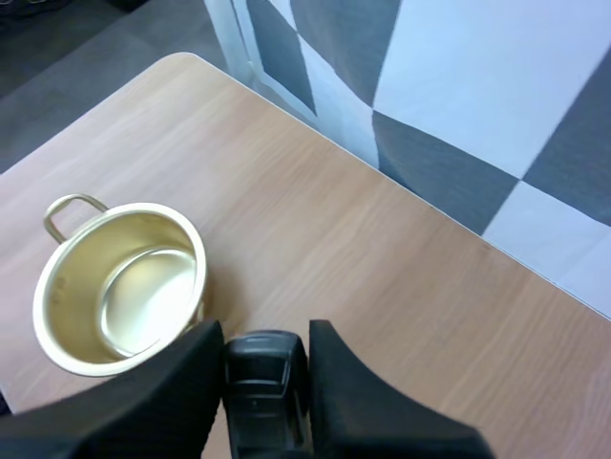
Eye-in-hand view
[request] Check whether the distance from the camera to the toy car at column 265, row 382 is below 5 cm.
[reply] No
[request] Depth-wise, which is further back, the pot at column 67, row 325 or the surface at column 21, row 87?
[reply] The surface at column 21, row 87
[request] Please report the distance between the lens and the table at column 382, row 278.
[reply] 35.8 cm
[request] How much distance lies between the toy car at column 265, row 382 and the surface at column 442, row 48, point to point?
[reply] 30.9 cm
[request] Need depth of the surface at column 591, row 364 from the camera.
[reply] 30.5 cm
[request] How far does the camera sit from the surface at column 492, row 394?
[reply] 30.7 cm
